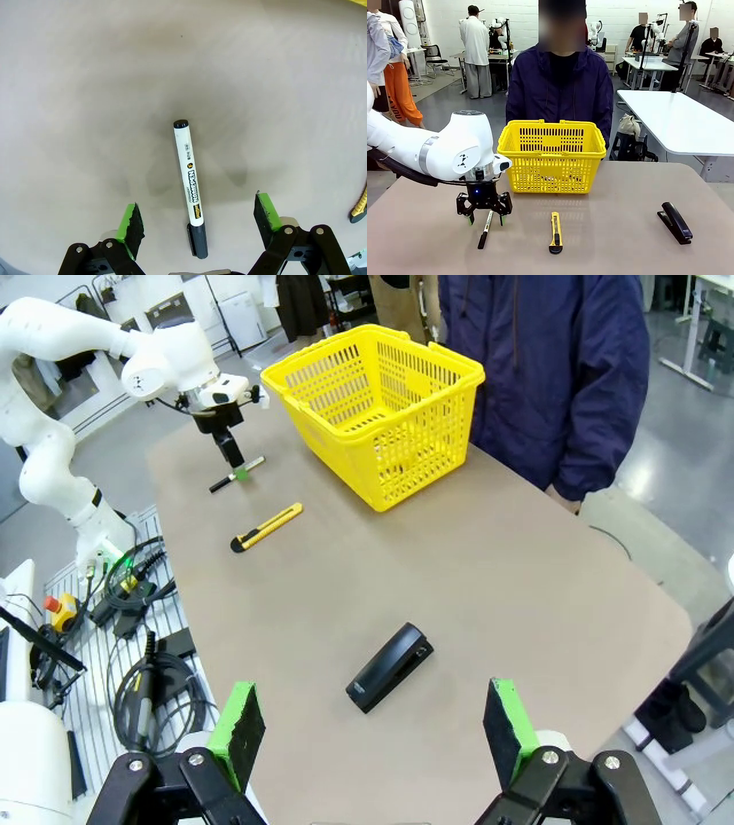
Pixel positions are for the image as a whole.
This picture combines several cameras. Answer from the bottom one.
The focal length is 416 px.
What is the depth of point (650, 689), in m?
0.412
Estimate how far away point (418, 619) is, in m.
0.550
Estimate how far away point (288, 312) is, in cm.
202.9
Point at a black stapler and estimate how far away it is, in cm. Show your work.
Position in the image: (390, 668)
Endpoints: (354, 702), (422, 633)
Size in pixels = √((422 − 354)² + (702 − 633)²) = 97 px
True size ≈ 11.3 cm
Depth = focal length × true size ÷ size in pixels = 416 × 11.3 ÷ 97 = 48.5 cm
